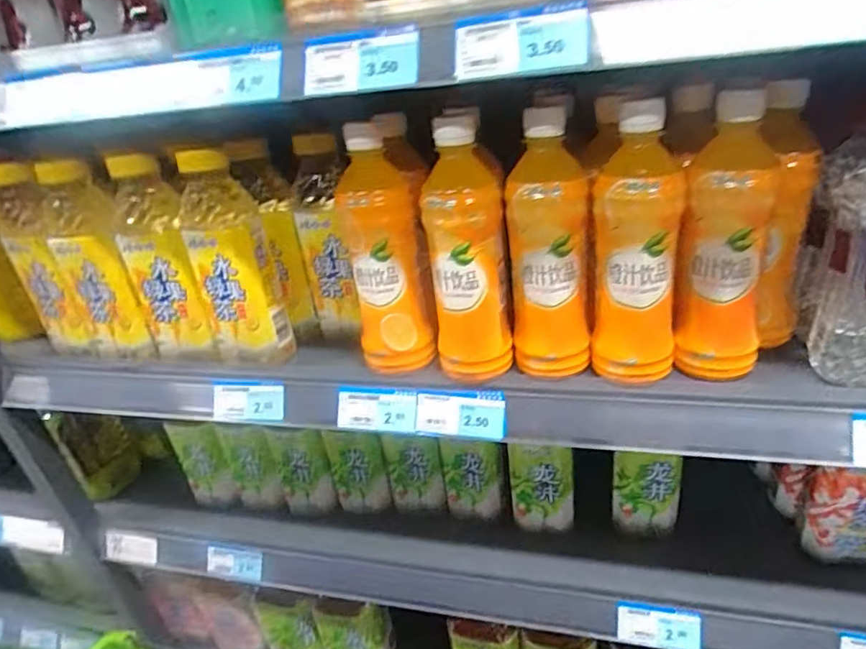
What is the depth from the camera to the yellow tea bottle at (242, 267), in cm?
49.8
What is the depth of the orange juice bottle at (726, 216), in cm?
40.3
